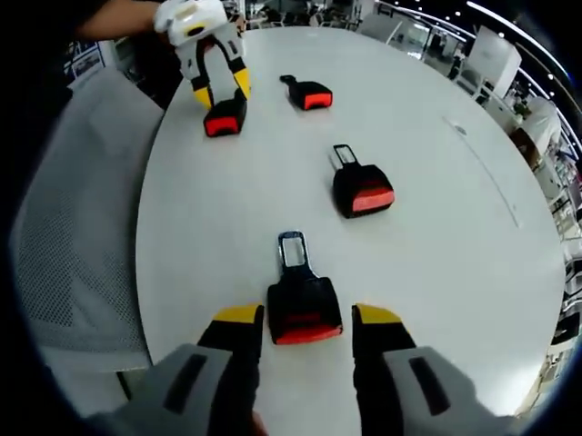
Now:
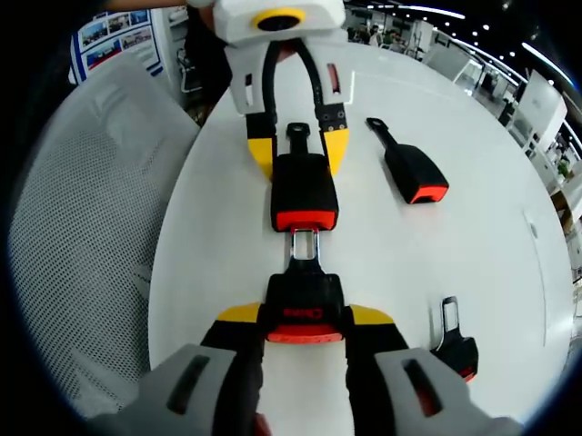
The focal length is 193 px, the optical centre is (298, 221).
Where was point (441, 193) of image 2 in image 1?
[329, 99]
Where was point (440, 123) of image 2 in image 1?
[350, 69]
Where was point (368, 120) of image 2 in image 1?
[281, 77]
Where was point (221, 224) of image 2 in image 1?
[186, 149]
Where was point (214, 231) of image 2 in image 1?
[182, 154]
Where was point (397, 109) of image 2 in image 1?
[309, 67]
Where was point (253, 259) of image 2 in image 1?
[206, 157]
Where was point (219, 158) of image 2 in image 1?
[181, 122]
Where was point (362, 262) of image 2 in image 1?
[273, 142]
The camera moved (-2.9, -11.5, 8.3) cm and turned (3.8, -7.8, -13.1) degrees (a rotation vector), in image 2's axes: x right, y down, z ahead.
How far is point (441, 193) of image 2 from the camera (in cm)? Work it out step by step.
Same point in image 1: (329, 99)
Lens distortion: too large to triangulate
Depth by eye ≈ 15.3 cm
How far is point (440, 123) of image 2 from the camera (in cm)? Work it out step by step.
Same point in image 1: (350, 69)
Lens distortion: too large to triangulate
Depth by eye ≈ 27.4 cm
